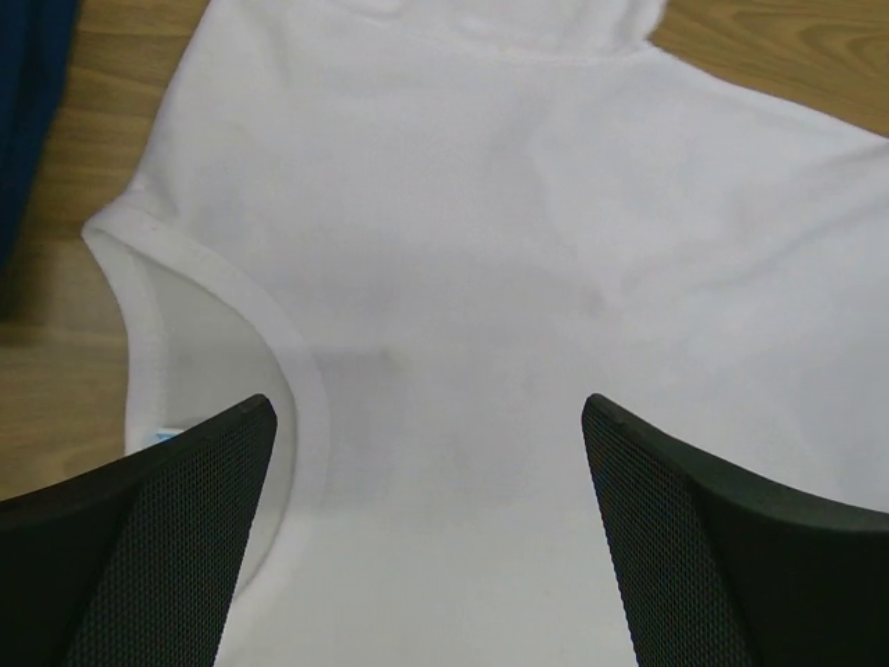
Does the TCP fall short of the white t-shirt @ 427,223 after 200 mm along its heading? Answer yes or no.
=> No.
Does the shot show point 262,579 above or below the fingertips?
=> Below.
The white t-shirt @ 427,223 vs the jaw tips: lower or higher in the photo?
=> Higher.
